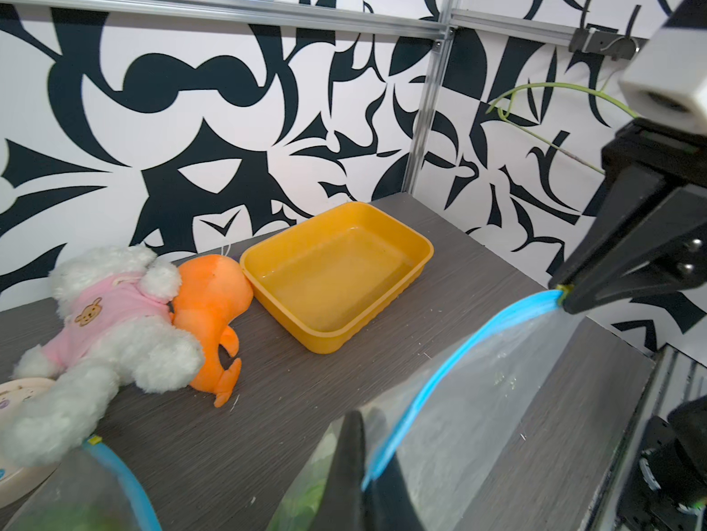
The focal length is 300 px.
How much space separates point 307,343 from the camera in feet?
1.55

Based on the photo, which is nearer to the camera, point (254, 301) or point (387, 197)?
point (254, 301)

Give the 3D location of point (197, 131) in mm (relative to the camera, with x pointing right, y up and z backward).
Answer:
(-276, 222, -532)

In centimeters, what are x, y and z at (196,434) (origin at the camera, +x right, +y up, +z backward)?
(-19.9, -20.0, -39.4)

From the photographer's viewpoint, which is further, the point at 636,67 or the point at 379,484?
the point at 636,67

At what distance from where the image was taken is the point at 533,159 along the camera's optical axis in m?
0.69

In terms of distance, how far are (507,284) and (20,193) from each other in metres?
0.87

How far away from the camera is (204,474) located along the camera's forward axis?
1.200ft

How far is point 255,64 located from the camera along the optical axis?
535 millimetres

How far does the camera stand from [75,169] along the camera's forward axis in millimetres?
452

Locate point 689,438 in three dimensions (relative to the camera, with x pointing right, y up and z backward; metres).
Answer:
(0.395, -0.190, -0.353)

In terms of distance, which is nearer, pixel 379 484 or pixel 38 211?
pixel 379 484

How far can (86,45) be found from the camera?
39.5cm

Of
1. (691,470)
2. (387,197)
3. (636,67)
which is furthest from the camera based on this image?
(387,197)

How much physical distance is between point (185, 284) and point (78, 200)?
218mm

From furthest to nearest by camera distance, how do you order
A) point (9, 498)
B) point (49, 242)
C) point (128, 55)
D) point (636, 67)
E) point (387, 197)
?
point (387, 197) > point (49, 242) > point (128, 55) > point (9, 498) > point (636, 67)

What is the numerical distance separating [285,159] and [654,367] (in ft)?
2.71

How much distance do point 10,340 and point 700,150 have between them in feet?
2.48

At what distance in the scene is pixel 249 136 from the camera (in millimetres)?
595

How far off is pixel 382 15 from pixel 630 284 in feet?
2.17

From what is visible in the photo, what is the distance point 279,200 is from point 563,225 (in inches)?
26.06

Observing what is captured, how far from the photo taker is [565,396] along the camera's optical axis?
0.50 m

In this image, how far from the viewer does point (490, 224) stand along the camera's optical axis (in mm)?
830
